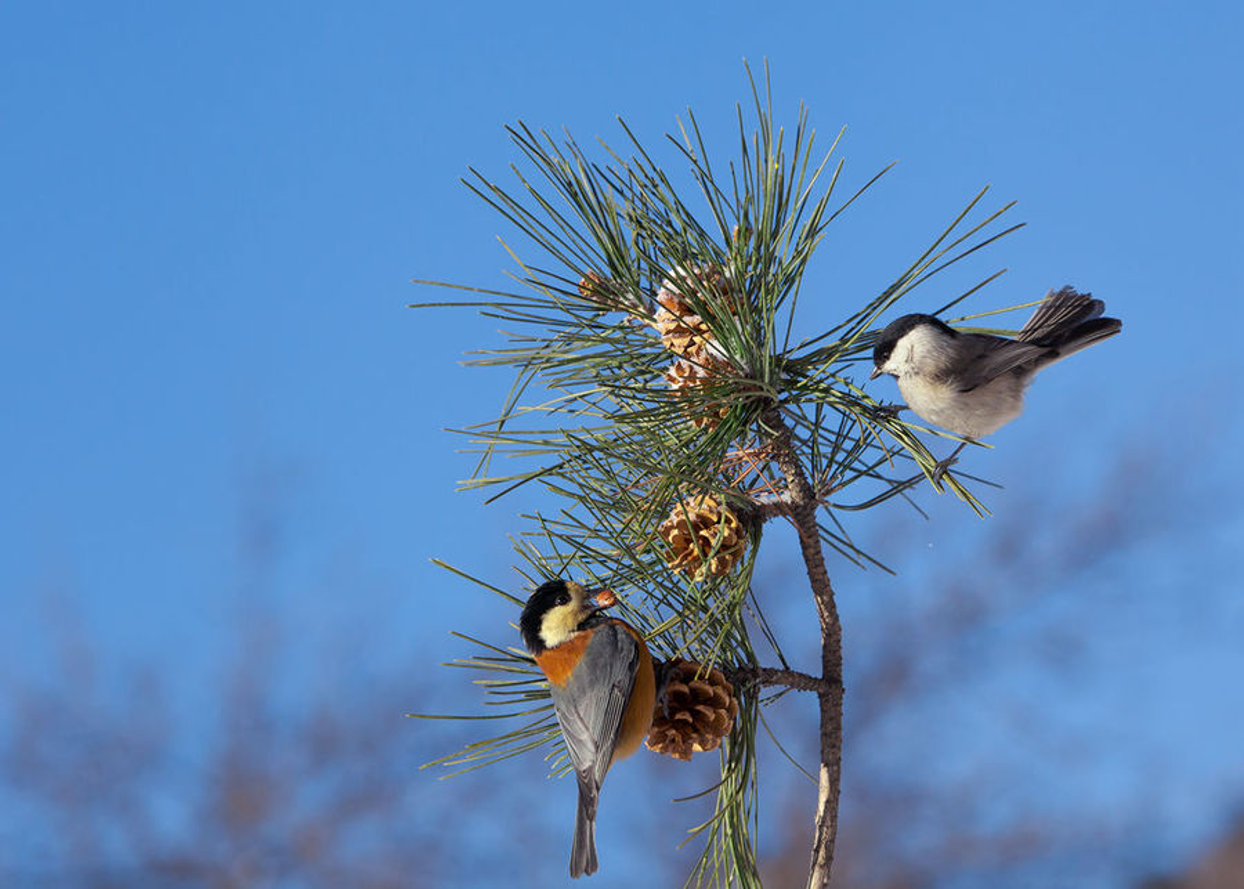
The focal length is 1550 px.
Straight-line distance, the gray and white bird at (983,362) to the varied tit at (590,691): 23.1 cm.
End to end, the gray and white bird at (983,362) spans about 11.4 cm.
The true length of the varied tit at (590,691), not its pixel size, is 13.0 cm.
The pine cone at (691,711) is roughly 4.2 cm across.
